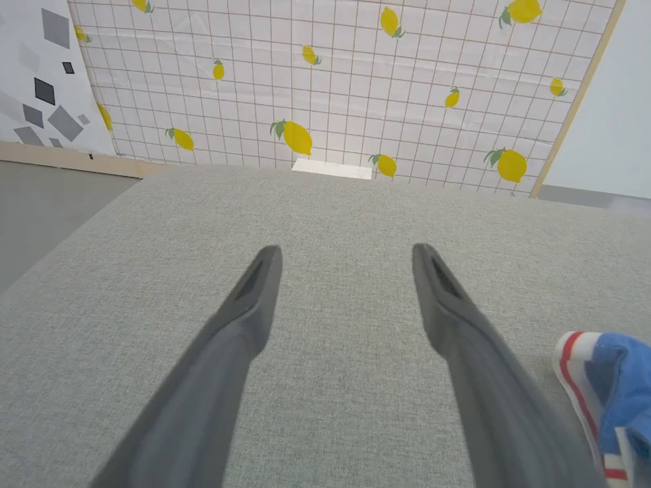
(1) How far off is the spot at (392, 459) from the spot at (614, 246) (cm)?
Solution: The real-world distance between the spot at (614, 246) and the spot at (392, 459) is approximately 33.4 centimetres.
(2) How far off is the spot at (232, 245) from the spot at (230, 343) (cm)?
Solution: The real-world distance between the spot at (230, 343) and the spot at (232, 245) is approximately 24.2 centimetres.
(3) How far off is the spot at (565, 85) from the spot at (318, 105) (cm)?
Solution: The real-world distance between the spot at (318, 105) and the spot at (565, 85) is approximately 60.0 centimetres.
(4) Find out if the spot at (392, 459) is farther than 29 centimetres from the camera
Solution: No.
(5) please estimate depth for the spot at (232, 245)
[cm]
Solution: The spot at (232, 245) is at a depth of 31.0 centimetres.
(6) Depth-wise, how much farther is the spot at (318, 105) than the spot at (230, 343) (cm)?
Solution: Behind the spot at (230, 343), at a greater camera distance, sits the spot at (318, 105), by 77.6 centimetres.
